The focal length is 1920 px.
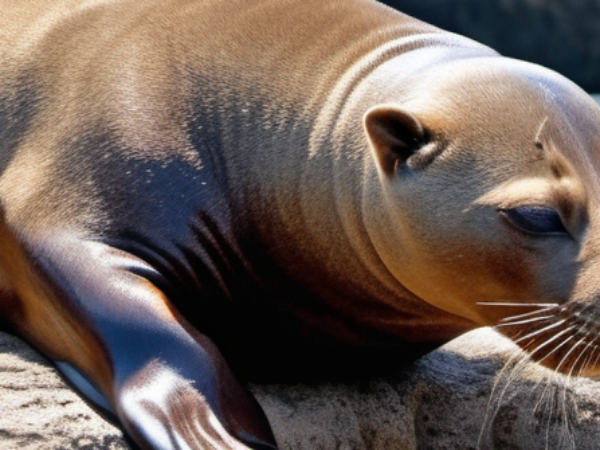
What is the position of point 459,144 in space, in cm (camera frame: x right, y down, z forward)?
(34, -17, 414)

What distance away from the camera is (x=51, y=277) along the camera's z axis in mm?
4213

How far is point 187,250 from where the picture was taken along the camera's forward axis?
172 inches

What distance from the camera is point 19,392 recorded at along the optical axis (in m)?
4.05

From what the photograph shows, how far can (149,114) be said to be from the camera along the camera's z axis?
14.7 feet

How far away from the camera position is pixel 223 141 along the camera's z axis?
14.7ft

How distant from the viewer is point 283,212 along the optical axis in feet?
14.6

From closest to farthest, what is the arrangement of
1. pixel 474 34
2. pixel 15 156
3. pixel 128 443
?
pixel 128 443, pixel 15 156, pixel 474 34

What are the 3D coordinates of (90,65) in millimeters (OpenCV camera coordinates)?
(-507, -387, 4653)

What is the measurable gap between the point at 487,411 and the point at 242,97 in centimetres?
94

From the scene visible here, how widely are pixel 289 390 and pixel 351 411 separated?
16 cm

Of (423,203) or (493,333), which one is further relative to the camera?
(493,333)

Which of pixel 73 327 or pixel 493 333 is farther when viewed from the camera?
pixel 493 333

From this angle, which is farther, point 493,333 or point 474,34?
point 474,34

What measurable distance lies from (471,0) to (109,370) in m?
15.2

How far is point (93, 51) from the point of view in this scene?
15.4ft

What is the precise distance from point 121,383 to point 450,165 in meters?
0.84

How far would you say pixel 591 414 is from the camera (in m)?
4.53

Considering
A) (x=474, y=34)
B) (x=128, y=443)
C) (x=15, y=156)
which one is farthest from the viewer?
(x=474, y=34)

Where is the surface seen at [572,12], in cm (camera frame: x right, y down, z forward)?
(261, -203, 1876)

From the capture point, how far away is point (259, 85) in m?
4.57

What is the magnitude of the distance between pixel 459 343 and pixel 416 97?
0.88 meters

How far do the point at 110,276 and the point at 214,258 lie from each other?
0.35m
